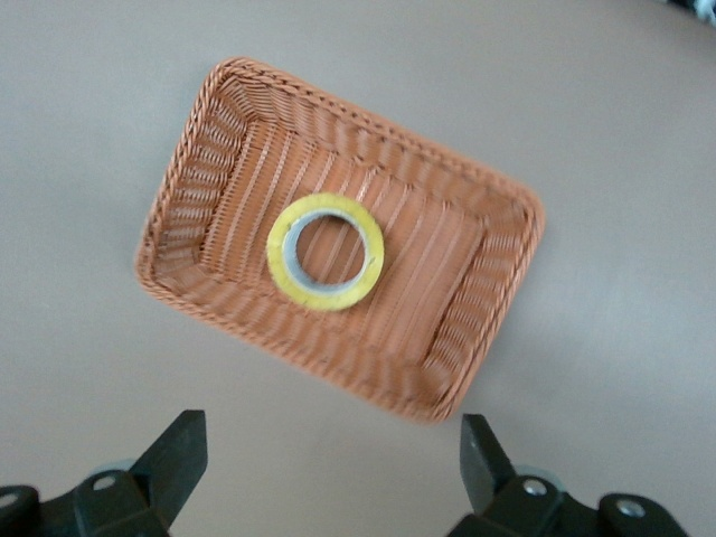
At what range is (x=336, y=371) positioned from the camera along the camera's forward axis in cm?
42.6

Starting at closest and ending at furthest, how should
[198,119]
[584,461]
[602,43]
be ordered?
[198,119] → [602,43] → [584,461]

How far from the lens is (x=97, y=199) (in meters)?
0.477

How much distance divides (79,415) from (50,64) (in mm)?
393

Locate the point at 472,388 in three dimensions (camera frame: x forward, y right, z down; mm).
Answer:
(476, 122, 127)

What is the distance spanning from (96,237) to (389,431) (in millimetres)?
393

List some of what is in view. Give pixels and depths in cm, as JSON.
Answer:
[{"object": "basket", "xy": [191, 213], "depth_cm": 44.5}, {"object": "tape", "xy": [326, 300], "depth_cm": 42.3}]

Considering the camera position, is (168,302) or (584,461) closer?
(168,302)

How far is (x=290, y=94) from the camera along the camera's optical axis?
1.327 feet

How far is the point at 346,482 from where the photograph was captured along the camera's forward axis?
19.34 inches

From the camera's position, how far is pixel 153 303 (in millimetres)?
485

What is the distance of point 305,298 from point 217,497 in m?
0.273

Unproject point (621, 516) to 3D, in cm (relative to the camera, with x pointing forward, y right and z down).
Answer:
(9.2, 5.6, 5.2)

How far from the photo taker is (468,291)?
44.8 centimetres

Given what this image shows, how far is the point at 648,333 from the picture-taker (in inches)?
18.19

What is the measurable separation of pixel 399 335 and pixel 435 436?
12.4cm

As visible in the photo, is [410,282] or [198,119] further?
[410,282]

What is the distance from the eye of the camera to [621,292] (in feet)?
1.508
